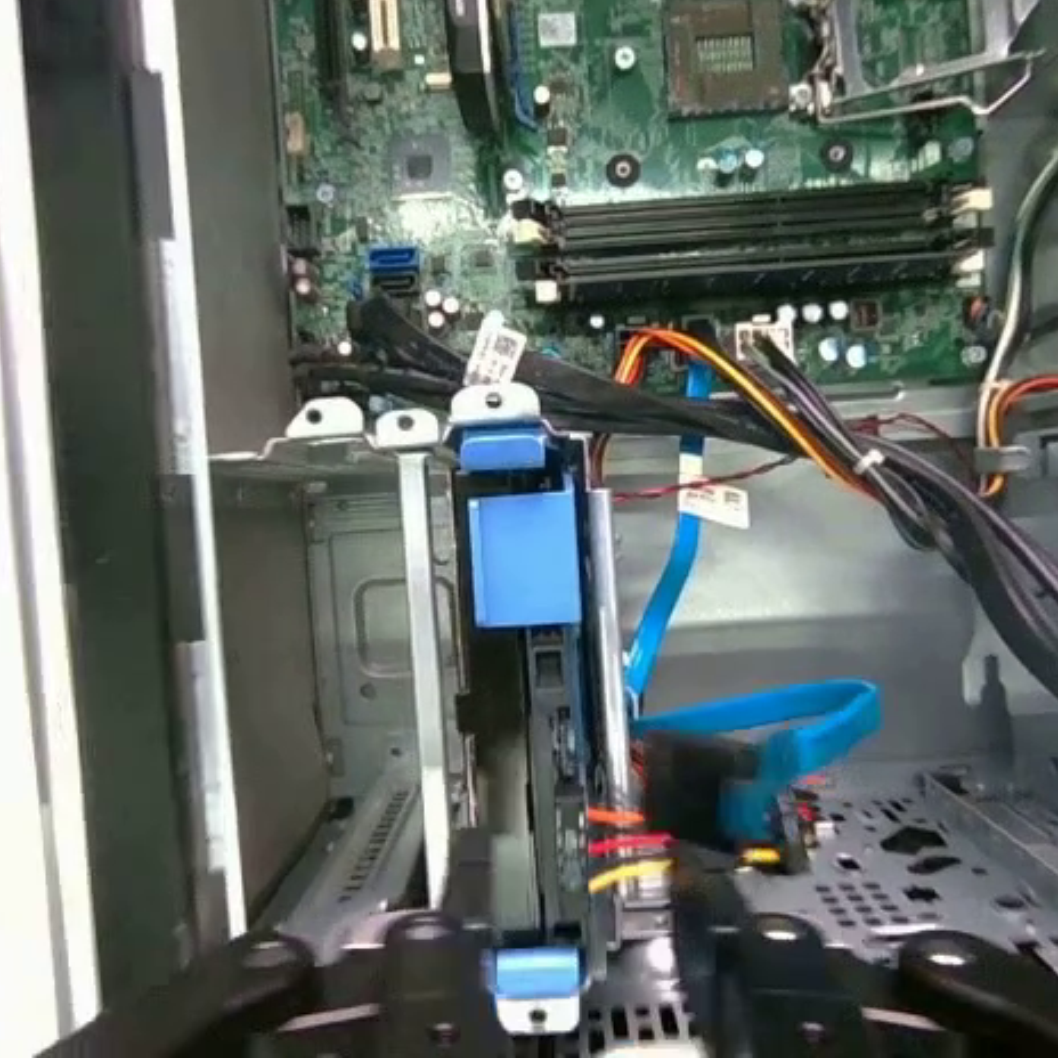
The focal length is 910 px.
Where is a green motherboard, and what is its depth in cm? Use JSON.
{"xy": [648, 76], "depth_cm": 31.9}
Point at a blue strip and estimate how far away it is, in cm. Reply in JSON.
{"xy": [662, 603], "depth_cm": 27.1}
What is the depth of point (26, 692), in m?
0.347
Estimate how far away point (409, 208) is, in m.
0.321
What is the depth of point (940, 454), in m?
0.327
